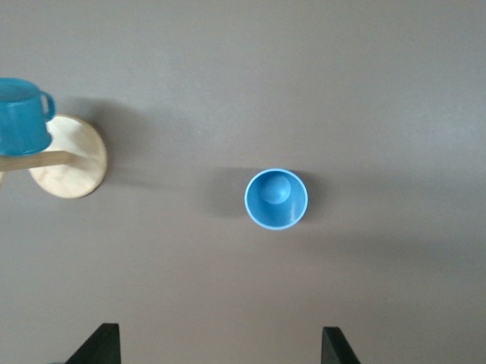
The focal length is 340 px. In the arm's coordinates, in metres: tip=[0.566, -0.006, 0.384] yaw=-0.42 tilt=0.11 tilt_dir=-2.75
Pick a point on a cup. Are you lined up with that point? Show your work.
Cup: pixel (14, 115)
Spot straight below the gripper: (255, 213)
Offset right in the picture ≈ -0.267 m
Offset up in the picture ≈ 0.141 m
Picture right, in the arm's axes = (cos(yaw), sin(yaw)) = (cos(-0.42), sin(-0.42)) = (0.913, -0.408)
Picture up, in the arm's axes = (-sin(yaw), cos(yaw)) = (0.408, 0.913)
Move = offset right * picture right + offset up * picture up = -0.267 * (0.913, -0.408) + 0.141 * (0.408, 0.913) = (-0.186, 0.238) m
New position = tip + move = (0.566, -0.006) + (-0.186, 0.238) = (0.380, 0.232) m
Length of the move = sqrt((-0.186)^2 + 0.238^2) = 0.302 m
Lined up (within 0.02 m)? 0.302 >= 0.02, so no
